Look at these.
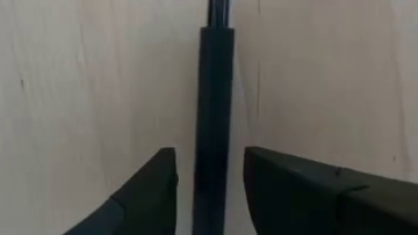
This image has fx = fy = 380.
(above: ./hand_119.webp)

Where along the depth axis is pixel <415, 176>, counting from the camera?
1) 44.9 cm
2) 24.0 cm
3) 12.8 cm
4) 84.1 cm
3) 12.8 cm
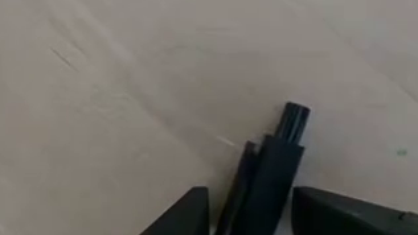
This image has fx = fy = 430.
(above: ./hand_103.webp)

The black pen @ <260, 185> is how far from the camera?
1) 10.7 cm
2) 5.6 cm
1) 10.7 cm
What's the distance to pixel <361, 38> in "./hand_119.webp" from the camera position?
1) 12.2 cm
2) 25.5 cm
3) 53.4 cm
1) 12.2 cm
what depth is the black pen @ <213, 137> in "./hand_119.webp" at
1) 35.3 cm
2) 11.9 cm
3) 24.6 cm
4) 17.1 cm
2) 11.9 cm
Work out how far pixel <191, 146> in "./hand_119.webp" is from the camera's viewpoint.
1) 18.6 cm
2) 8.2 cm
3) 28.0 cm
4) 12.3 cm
4) 12.3 cm
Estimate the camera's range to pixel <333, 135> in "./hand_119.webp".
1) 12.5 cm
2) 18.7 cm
1) 12.5 cm
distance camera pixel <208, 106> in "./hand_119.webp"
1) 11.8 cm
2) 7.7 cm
1) 11.8 cm
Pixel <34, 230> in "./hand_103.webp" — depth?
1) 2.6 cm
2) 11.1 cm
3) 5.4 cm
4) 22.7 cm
2) 11.1 cm
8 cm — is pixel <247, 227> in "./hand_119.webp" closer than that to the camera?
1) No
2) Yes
1) No
